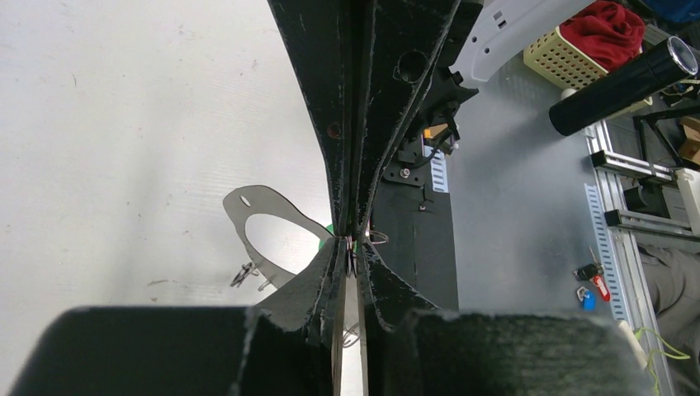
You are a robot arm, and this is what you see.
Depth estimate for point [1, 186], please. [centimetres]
That's 32.3cm.
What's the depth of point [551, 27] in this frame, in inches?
I'd estimate 14.3in.
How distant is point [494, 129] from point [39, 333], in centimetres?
Around 66.0cm.
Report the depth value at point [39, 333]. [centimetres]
30.3cm from the camera.
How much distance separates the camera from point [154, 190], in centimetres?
Looks like 37.6cm.
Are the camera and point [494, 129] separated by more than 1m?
no
